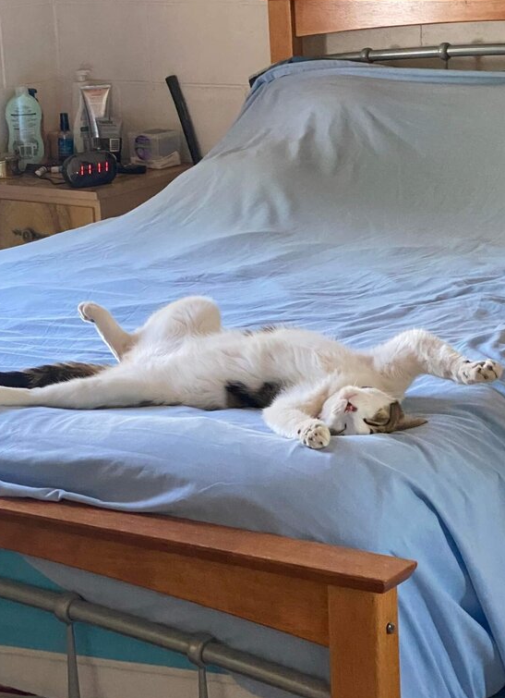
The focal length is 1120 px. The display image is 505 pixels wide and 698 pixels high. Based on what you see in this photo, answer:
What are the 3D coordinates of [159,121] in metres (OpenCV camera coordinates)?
(-0.30, -0.73, 3.59)

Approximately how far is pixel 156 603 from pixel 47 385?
48 cm

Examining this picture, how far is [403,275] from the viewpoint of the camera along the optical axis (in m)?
2.28

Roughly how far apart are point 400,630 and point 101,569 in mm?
348

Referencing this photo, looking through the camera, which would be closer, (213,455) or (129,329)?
(213,455)

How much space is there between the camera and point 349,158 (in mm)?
2781

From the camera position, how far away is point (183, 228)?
8.94 feet

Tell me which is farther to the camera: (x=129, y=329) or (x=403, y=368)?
(x=129, y=329)

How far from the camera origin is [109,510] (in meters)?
1.30

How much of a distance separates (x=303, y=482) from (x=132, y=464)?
0.71 feet

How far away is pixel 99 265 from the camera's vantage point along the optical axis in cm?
250

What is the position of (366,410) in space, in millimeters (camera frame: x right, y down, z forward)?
(140, 76, 1382)

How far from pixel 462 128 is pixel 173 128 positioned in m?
1.17

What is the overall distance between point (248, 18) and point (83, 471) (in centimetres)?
227

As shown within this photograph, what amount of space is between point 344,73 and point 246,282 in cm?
87

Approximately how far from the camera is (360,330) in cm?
192

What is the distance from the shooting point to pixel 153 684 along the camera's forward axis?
4.28ft

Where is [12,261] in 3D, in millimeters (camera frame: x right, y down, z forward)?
(-551, -201, 2570)

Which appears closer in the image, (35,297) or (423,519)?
(423,519)

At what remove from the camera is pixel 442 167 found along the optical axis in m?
2.68

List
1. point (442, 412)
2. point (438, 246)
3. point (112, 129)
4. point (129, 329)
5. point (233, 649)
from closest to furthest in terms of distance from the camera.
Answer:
point (233, 649)
point (442, 412)
point (129, 329)
point (438, 246)
point (112, 129)

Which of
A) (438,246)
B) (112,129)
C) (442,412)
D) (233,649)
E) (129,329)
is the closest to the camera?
(233,649)

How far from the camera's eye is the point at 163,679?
130 centimetres
